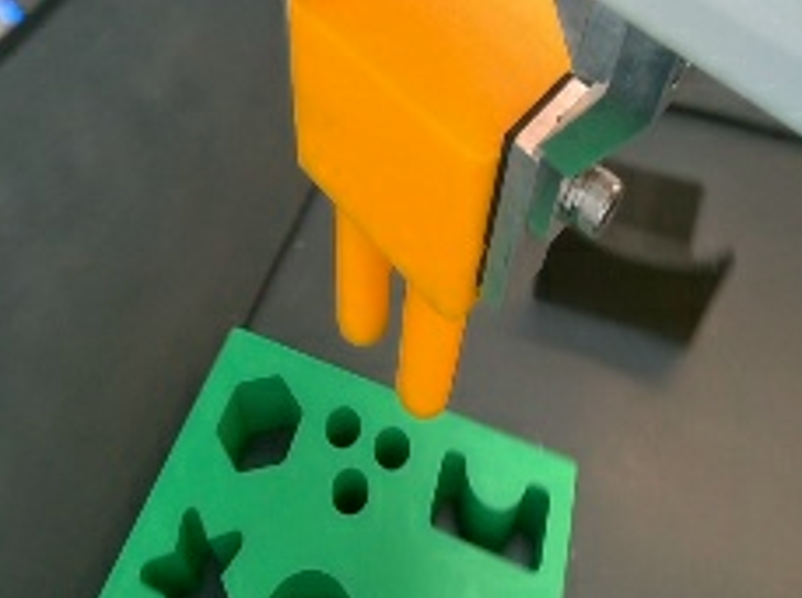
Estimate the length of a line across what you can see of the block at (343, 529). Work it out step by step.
Actual size ≈ 24.3 cm
Opposite edges: (134, 529), (569, 529)
Apparent size = 569 - 134 = 435 px
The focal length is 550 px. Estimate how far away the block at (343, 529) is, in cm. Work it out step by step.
Distance from the camera = focal length · actual size / apparent size = 550 · 24.3 / 435 = 30.7 cm
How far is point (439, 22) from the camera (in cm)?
13.6
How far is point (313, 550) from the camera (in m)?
0.30
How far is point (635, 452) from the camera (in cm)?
37.4
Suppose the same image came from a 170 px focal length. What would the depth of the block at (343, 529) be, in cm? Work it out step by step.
Distance from the camera = focal length · actual size / apparent size = 170 · 24.3 / 435 = 9.5 cm
